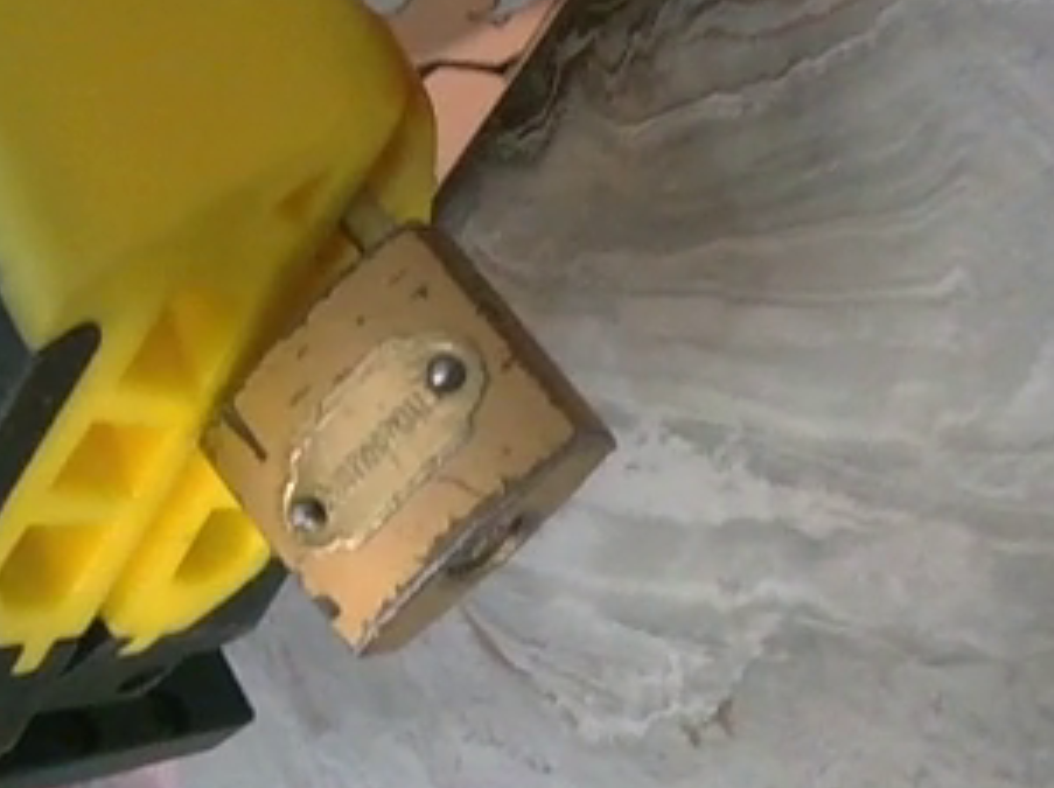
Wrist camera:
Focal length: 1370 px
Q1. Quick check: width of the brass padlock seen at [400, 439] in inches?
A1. approx. 1.1 inches

